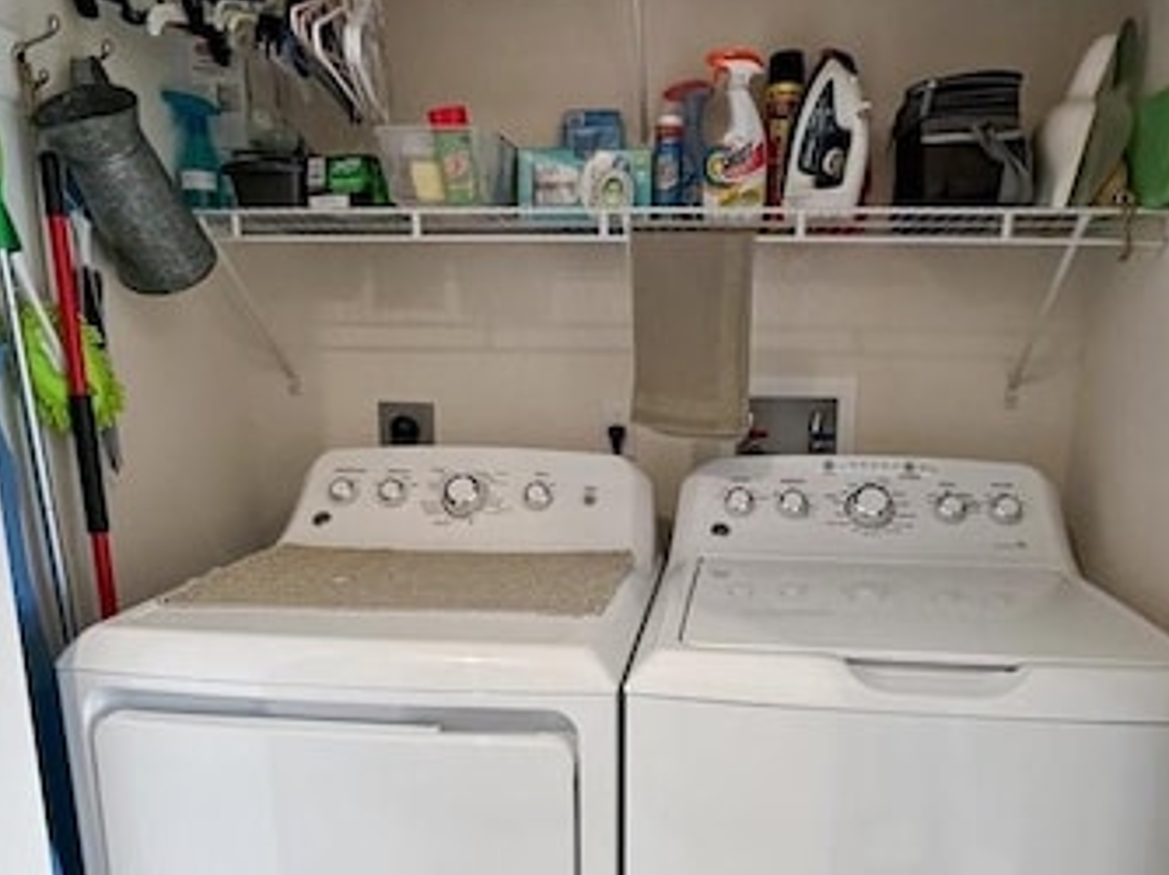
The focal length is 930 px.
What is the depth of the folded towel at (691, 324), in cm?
155.9
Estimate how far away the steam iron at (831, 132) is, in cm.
158.0
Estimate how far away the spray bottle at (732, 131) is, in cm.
155.7
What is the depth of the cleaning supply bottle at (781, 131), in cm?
162.4
